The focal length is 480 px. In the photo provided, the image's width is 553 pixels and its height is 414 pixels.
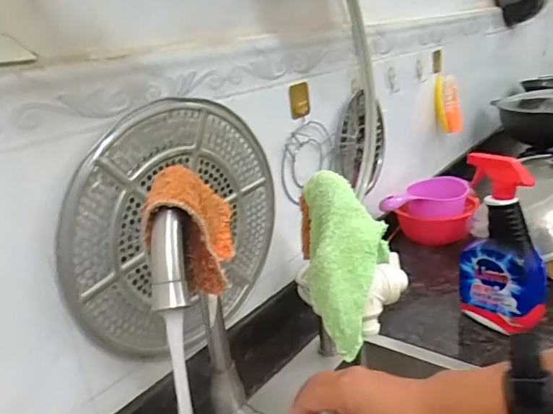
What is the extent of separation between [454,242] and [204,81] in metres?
0.70

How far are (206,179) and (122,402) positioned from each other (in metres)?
0.30

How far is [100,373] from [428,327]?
51.3 centimetres

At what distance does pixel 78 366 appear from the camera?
0.56 meters

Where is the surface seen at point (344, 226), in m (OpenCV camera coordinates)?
(0.074, 0.022, 0.522)

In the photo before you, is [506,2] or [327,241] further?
[506,2]

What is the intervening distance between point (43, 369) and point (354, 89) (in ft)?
2.42

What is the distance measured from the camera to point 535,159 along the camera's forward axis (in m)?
1.31

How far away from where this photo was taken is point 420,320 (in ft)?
2.65

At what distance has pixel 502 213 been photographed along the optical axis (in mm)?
720

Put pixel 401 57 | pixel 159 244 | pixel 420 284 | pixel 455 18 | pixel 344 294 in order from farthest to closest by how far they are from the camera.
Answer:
pixel 455 18 > pixel 401 57 > pixel 420 284 > pixel 344 294 > pixel 159 244

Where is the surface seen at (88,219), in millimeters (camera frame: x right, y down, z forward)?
(-204, 14, 518)

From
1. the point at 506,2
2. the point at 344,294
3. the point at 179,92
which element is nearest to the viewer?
the point at 344,294

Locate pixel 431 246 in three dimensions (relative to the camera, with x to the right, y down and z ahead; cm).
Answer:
(34.9, 8.9, 107.6)

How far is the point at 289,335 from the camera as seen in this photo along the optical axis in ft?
2.70

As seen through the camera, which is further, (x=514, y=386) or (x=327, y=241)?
(x=327, y=241)

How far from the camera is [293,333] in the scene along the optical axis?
82.3 cm

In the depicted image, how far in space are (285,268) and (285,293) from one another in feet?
0.24

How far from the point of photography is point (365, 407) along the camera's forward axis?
0.41 meters

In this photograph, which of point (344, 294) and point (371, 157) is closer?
point (344, 294)

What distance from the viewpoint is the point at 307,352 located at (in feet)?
2.47

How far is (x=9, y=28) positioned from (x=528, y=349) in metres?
0.53

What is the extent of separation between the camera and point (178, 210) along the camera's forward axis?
0.35m
